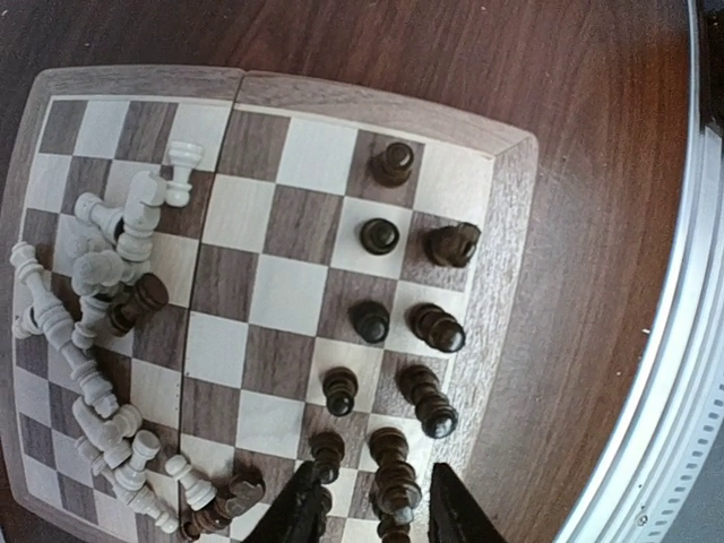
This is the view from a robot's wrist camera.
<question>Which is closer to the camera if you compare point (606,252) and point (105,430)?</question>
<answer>point (105,430)</answer>
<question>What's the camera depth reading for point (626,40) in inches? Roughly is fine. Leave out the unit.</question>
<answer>7</answer>
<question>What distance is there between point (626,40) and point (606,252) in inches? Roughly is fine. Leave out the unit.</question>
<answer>6</answer>
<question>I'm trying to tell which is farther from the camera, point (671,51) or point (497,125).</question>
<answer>point (671,51)</answer>
